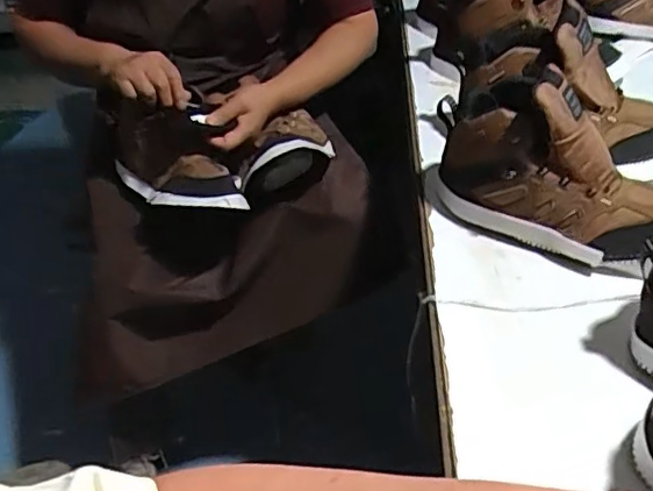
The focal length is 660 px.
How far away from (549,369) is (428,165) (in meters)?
0.311

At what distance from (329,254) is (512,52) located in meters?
0.410

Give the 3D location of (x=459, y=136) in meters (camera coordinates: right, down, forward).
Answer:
(0.137, -0.112, 0.669)

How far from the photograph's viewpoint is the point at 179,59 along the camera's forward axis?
3.402ft

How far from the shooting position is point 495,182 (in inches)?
25.35

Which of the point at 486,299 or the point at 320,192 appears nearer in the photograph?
the point at 486,299

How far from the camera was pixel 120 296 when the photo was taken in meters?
0.944

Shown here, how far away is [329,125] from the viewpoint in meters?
1.072

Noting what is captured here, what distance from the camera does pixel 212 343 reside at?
102.5cm

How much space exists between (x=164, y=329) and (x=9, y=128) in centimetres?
168.3

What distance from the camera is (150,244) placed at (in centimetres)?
99.3

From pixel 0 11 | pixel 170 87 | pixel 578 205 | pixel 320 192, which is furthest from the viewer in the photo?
pixel 0 11

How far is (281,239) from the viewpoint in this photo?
98.9 centimetres

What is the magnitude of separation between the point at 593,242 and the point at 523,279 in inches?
3.25

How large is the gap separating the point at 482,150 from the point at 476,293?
0.145 metres

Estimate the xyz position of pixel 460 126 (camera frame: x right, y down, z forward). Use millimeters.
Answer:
(137, -122, 665)

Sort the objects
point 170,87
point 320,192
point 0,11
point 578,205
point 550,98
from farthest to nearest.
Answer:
point 0,11 > point 320,192 > point 170,87 > point 578,205 > point 550,98

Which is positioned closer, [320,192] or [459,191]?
[459,191]

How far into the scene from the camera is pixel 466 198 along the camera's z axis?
2.217ft

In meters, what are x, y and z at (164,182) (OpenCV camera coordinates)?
(-0.233, -0.092, 0.956)

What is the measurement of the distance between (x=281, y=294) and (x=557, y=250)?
19.02 inches

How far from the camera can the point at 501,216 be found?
0.658m

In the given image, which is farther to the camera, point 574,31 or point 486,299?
point 574,31
